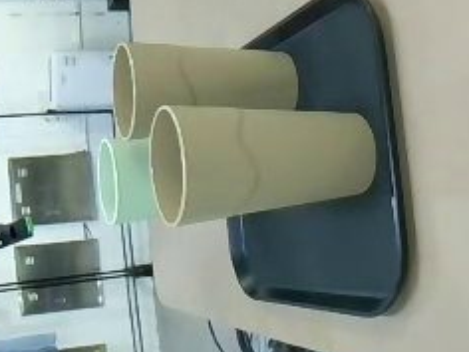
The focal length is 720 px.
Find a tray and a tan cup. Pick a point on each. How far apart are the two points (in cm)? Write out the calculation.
Tray: pixel (328, 255), depth ≈ 62.3 cm
Tan cup: pixel (157, 76), depth ≈ 58.3 cm
Offset across the image ≈ 20.7 cm
Depth offset = 62.3 − 58.3 = 4.0 cm
Straight-line distance = √(offset across the image² + depth offset²) = √(20.7² + 4.0²) = 21.1 cm
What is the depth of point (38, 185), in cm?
414.8
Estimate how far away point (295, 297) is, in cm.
67.4
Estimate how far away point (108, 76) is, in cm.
428.2
